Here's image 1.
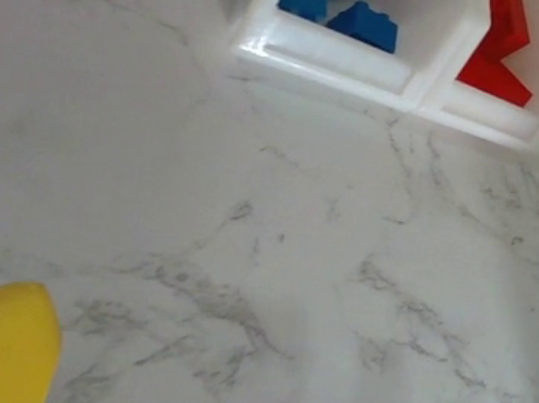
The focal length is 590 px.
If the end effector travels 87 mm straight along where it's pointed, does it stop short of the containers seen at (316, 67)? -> Yes.
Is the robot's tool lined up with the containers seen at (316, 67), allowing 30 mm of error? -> No.
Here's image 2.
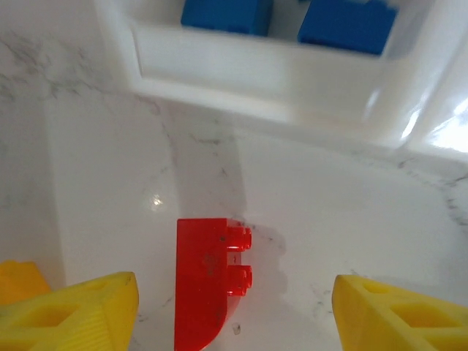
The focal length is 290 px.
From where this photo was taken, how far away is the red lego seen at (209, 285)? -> 101 mm.
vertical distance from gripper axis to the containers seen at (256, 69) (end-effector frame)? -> Up: 64 mm.
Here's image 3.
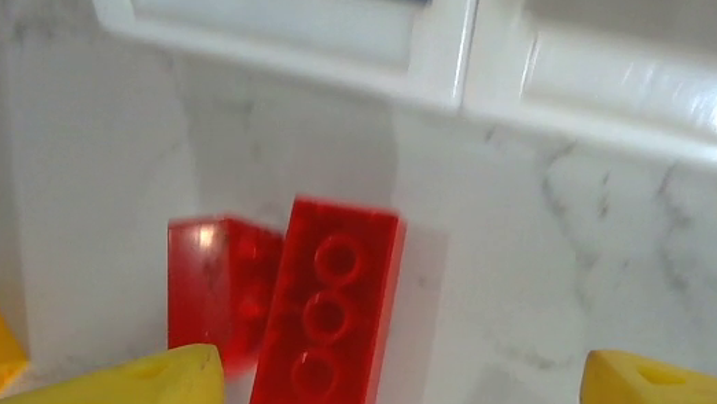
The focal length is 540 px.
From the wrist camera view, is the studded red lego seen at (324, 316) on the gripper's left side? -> Yes.
